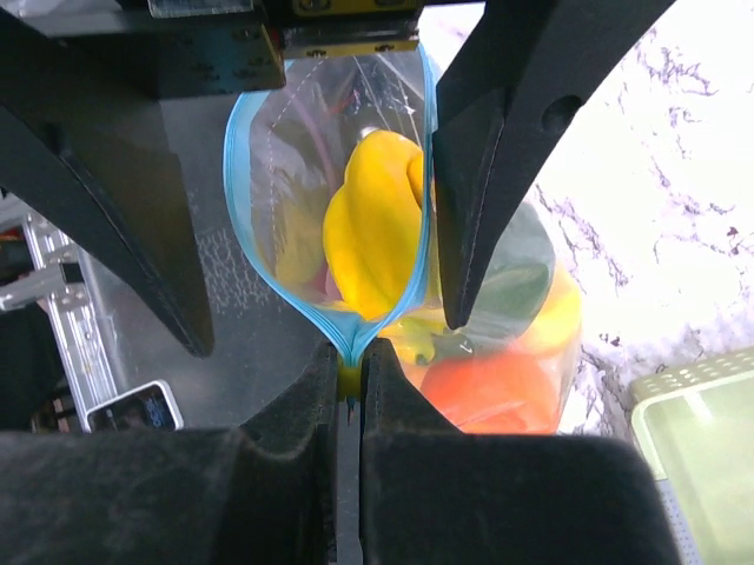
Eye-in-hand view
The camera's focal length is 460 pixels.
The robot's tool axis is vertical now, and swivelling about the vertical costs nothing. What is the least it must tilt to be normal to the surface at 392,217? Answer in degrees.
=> Approximately 15 degrees.
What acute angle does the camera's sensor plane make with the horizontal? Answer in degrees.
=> Approximately 19 degrees.
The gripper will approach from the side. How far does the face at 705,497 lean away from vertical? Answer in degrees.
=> Approximately 89 degrees.
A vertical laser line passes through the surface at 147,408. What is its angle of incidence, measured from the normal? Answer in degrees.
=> Approximately 2 degrees.
